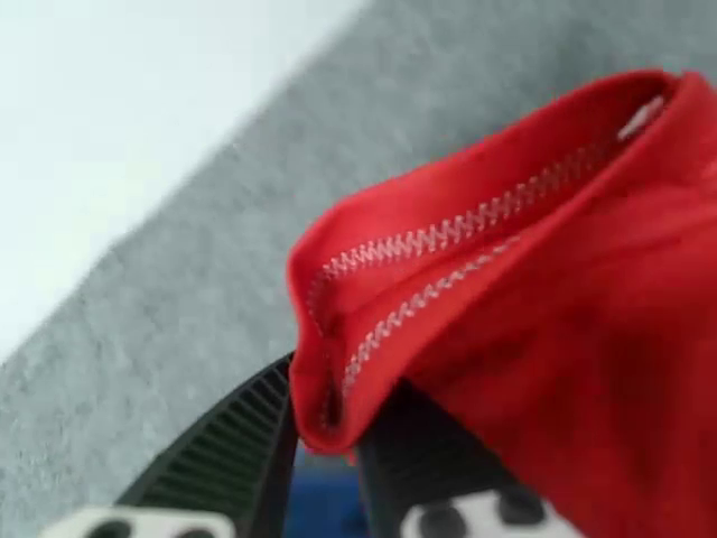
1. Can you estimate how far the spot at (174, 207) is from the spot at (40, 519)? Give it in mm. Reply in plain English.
A straight line from the spot at (40, 519) to the spot at (174, 207) would be 173 millimeters long.
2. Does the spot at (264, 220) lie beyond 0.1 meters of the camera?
Yes.
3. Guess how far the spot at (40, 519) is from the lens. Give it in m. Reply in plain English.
The range from the camera to the spot at (40, 519) is 0.257 meters.
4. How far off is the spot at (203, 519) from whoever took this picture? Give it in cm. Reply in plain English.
The distance between the lens and the spot at (203, 519) is 7.5 centimeters.
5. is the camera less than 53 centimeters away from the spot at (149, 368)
Yes.
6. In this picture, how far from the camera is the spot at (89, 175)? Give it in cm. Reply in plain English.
The spot at (89, 175) is at a depth of 24.7 centimeters.
